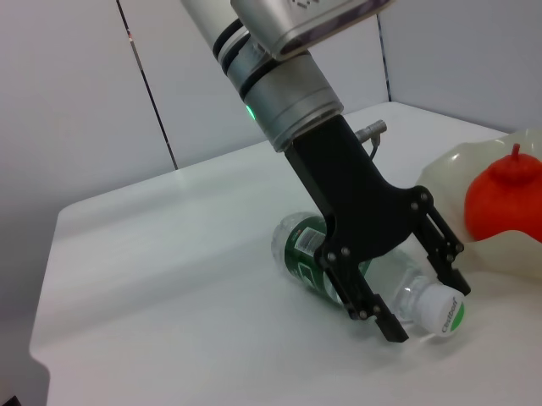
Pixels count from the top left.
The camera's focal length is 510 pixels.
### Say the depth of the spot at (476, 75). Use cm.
70.7 cm.

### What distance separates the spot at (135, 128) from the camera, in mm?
850 mm.

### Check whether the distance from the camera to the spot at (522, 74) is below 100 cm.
Yes.

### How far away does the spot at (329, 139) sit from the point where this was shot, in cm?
32.8 cm.

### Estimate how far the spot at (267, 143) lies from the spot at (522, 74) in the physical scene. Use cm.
42.1 cm.

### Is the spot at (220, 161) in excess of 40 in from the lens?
No.

